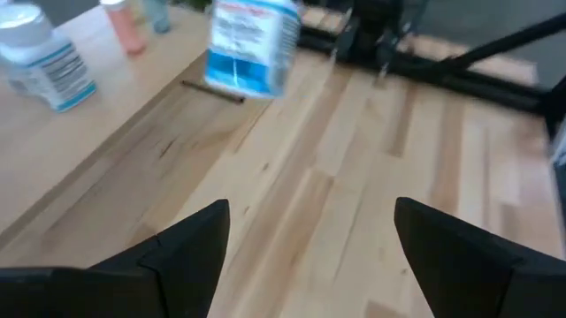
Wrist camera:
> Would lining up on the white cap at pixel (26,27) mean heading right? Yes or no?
No.
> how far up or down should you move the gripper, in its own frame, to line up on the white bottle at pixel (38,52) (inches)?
2.4 inches up.
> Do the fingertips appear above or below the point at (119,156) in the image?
Below.
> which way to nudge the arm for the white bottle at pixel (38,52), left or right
Left.
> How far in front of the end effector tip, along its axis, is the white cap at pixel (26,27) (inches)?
Roughly 5.9 inches.
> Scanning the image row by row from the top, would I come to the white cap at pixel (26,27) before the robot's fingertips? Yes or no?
Yes.
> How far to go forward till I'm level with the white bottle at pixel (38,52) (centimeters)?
Roughly 15.7 centimeters.
